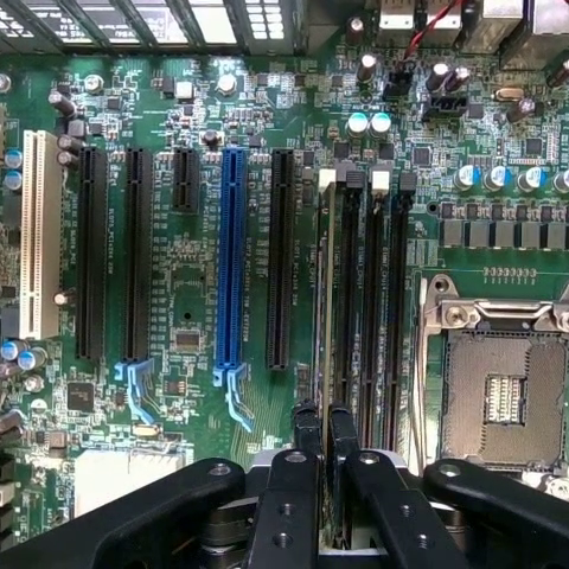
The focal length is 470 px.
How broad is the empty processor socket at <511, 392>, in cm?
~4.9 cm
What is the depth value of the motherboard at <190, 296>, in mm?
~202 mm
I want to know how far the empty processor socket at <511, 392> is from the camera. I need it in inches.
~7.6 in
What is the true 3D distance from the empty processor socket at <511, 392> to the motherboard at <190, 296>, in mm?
~142 mm
